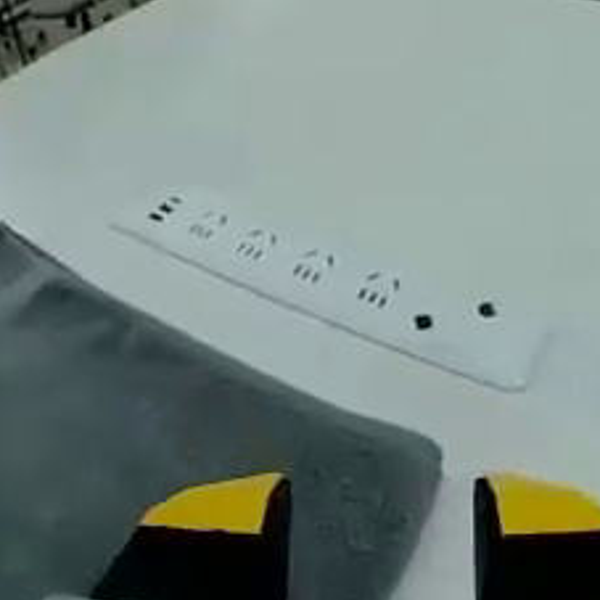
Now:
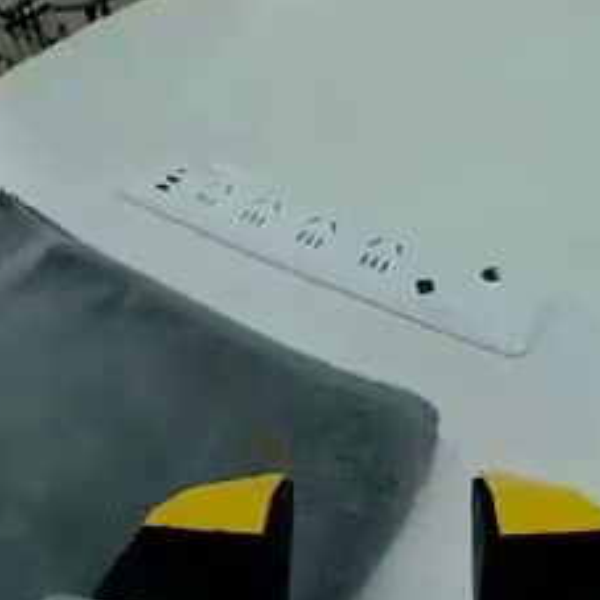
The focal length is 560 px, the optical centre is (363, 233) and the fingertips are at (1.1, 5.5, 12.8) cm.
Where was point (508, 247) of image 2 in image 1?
[503, 278]
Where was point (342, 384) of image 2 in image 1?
[349, 425]
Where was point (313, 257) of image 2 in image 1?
[310, 292]
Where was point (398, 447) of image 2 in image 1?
[406, 487]
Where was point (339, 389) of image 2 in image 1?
[347, 431]
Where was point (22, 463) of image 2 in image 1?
[25, 499]
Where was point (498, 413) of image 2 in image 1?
[499, 444]
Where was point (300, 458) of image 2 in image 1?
[310, 500]
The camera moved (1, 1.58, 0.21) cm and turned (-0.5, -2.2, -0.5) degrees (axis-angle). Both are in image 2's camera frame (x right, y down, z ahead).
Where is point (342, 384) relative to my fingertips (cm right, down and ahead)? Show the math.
Match in image 1: (349, 425)
Lens distortion: too large to triangulate
Estimated depth: about 22.4 cm
Right of the camera: about -0.9 cm
Down from the camera: about 6.2 cm
From the fingertips = (right, down, depth) - fingertips = (-0.9, 6.2, 22.4) - (1.1, 5.5, 12.8) = (-2.0, 0.7, 9.6) cm
Between the fingers? no
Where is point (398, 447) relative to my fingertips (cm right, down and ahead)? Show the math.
Match in image 1: (406, 487)
Lens distortion: too large to triangulate
Estimated depth: about 20.5 cm
Right of the camera: about 1.4 cm
Down from the camera: about 8.3 cm
From the fingertips = (right, down, depth) - fingertips = (1.4, 8.3, 20.5) - (1.1, 5.5, 12.8) = (0.3, 2.8, 7.7) cm
Between the fingers? no
